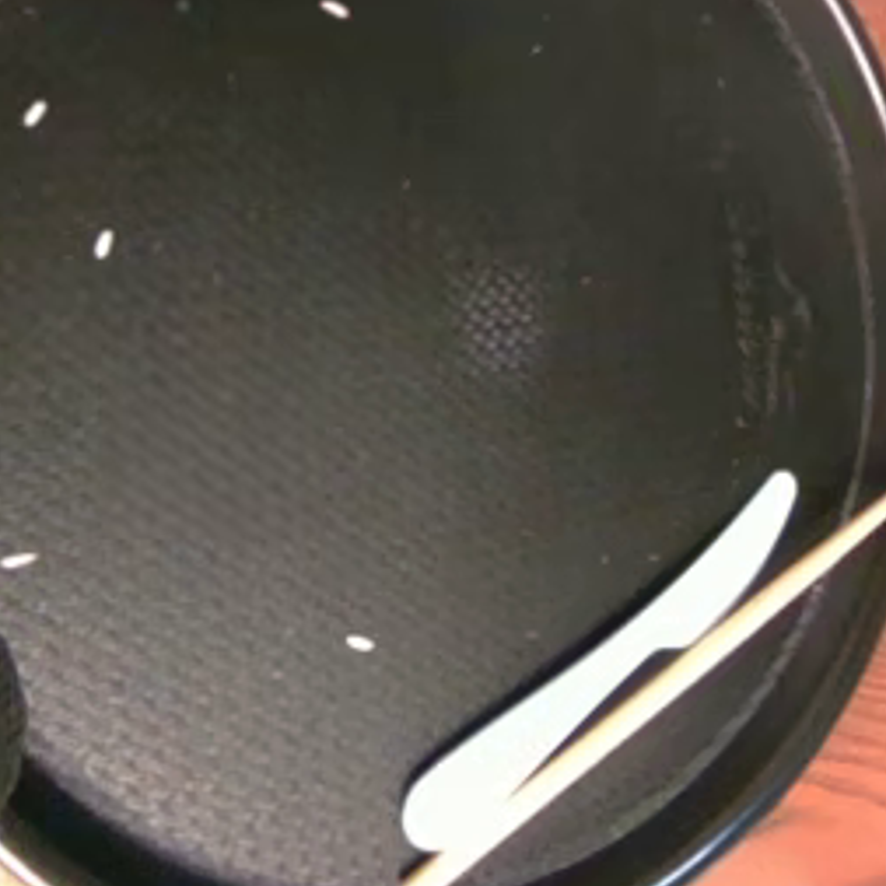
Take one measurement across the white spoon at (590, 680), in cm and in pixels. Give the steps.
Real span: about 16.3 cm
Edge pixels: (407, 837), (786, 515)
Apparent span = sqrt((786 - 407)^2 + (837 - 515)^2) = 497 px
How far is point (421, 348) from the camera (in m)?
0.33
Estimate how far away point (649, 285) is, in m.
0.38
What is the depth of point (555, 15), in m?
0.36
